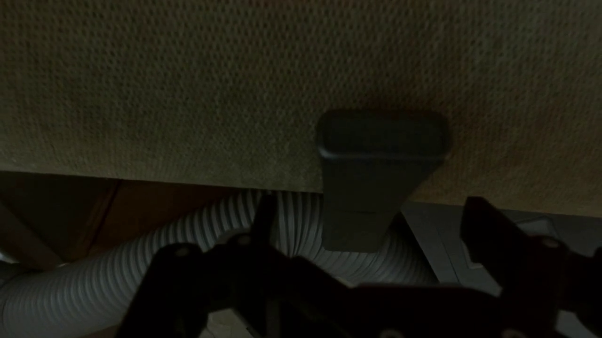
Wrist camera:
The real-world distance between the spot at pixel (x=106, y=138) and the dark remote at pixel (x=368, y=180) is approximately 6 inches.
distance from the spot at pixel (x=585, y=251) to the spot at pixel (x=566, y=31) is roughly 14 inches
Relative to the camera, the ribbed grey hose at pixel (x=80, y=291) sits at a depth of 23 inches.
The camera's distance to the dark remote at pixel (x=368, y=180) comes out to 6 inches.
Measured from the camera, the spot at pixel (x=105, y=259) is 23 inches away.
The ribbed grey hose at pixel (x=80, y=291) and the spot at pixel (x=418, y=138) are 25 inches apart.
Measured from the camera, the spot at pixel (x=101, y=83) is 6 inches away.
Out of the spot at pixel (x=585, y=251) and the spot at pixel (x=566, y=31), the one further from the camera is the spot at pixel (x=585, y=251).
